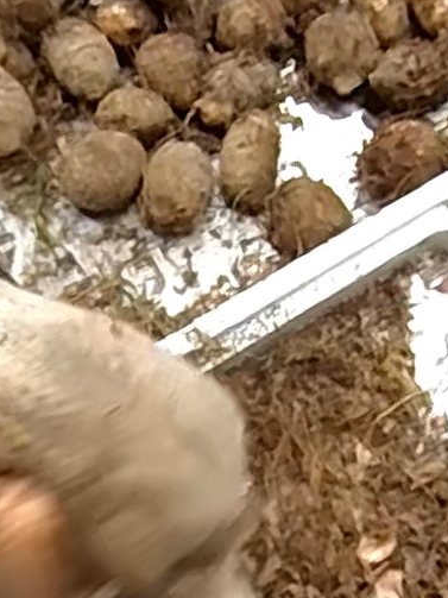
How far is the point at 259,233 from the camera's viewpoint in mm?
508

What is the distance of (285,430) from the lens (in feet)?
1.392

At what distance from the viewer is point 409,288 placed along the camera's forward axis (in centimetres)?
47.3

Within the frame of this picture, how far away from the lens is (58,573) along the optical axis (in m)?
0.169

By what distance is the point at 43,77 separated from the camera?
1.732 ft

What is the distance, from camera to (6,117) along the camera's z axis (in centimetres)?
49.5

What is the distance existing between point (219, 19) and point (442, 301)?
0.225 metres

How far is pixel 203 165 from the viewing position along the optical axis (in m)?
0.490

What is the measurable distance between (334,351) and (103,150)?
0.177m

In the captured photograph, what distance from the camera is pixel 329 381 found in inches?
17.71

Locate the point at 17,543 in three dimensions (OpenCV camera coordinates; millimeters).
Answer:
(-40, 48, 169)

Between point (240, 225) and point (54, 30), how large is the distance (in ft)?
0.549

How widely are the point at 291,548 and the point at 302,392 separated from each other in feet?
0.259

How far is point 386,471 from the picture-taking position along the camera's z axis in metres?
0.433

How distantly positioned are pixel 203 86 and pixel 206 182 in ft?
0.207

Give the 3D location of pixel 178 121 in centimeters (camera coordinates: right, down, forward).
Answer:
(-2.8, -11.1, 50.9)

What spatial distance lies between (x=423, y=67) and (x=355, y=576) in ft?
0.977

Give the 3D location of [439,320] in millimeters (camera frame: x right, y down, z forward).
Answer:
(126, 12, 470)
